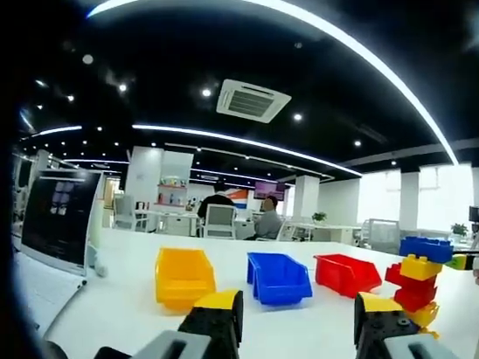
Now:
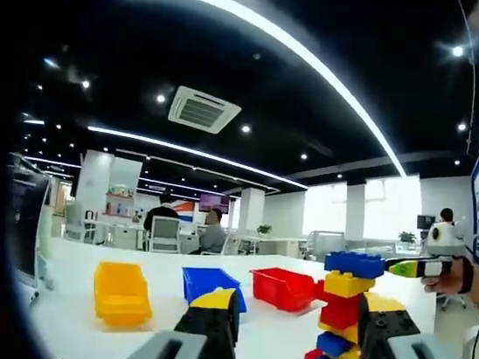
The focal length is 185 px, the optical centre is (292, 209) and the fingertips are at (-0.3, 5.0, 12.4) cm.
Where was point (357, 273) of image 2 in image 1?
[431, 258]
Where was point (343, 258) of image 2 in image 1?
[418, 242]
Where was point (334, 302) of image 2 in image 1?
[408, 285]
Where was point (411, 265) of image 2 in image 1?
[461, 258]
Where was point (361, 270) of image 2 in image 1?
[434, 255]
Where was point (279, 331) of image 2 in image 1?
[341, 316]
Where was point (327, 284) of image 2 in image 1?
[403, 267]
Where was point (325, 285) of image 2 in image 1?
[401, 268]
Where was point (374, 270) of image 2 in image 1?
[444, 255]
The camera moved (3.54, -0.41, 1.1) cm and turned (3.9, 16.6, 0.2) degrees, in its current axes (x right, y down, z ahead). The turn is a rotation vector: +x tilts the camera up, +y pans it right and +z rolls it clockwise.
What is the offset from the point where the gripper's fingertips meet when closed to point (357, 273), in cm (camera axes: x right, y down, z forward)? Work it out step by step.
Match in image 1: (431, 258)
Lens distortion: too large to triangulate
Estimated depth ≈ 17.1 cm
Right of the camera ≈ 6.5 cm
Down from the camera ≈ 6.5 cm
From the fingertips = (right, down, depth) − fingertips = (6.5, 6.5, 17.1) − (-0.3, 5.0, 12.4) = (6.8, 1.5, 4.7) cm
Between the fingers? no
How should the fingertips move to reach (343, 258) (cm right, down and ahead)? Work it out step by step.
Match in image 1: (418, 242)
Lens distortion: too large to triangulate
Estimated depth ≈ 18.5 cm
Right of the camera ≈ 5.3 cm
Down from the camera ≈ 5.1 cm
From the fingertips = (right, down, depth) − fingertips = (5.3, 5.1, 18.5) − (-0.3, 5.0, 12.4) = (5.6, 0.1, 6.1) cm
Between the fingers? no
